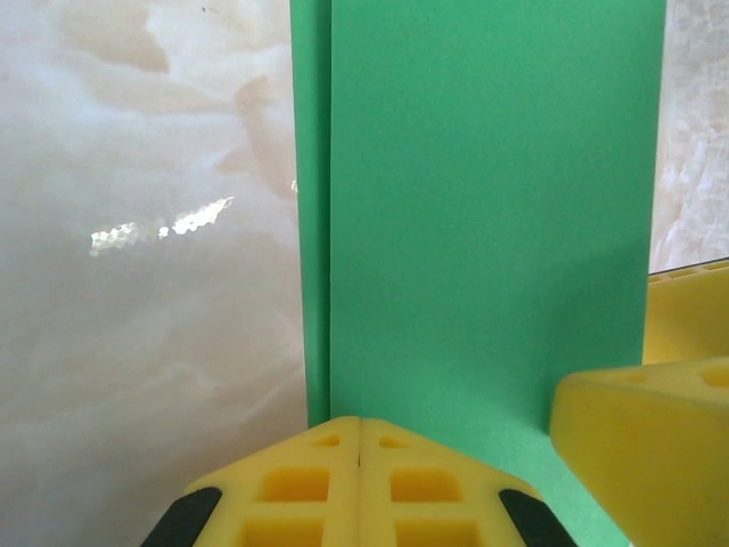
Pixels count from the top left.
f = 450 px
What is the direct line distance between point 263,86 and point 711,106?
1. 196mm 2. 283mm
2
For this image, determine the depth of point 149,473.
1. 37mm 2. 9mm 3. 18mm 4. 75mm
4
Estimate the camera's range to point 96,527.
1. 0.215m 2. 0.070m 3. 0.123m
2
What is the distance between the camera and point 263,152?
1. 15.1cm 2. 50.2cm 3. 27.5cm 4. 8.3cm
4
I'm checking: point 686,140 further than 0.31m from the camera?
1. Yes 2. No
2
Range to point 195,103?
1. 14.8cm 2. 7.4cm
2
